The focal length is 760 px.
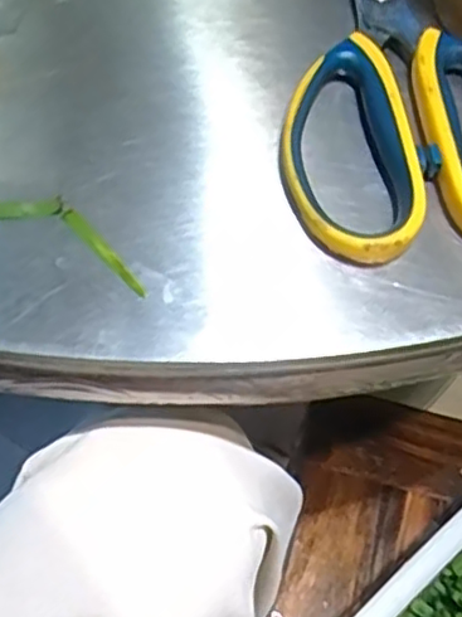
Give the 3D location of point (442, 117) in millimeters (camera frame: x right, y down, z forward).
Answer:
(78, -70, 280)

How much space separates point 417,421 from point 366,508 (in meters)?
0.076

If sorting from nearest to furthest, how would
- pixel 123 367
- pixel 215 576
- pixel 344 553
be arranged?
pixel 123 367 < pixel 215 576 < pixel 344 553

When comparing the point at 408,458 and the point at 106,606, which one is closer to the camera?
the point at 106,606

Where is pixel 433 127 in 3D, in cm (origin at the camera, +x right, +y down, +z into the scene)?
(7.5, -6.6, 27.9)

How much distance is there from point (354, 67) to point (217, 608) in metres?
0.214

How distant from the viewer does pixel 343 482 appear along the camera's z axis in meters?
0.515

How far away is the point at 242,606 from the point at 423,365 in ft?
0.405

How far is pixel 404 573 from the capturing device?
39.1cm

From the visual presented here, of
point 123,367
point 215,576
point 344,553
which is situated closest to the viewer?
point 123,367

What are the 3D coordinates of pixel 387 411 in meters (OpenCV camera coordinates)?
(0.113, 0.074, 0.540)

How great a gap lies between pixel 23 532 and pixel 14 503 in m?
0.013

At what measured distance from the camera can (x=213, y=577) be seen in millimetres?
279

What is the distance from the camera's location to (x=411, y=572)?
1.284 feet

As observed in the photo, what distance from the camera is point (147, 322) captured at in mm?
253

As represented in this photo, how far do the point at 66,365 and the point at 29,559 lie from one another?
0.081 meters

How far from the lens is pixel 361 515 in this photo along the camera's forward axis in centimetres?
50.4

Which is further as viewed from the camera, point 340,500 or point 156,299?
point 340,500

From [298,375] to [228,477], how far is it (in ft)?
0.195

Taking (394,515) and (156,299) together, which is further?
(394,515)

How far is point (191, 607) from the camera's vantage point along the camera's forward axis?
27.5cm

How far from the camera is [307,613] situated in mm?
477

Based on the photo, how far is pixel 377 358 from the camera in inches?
10.14
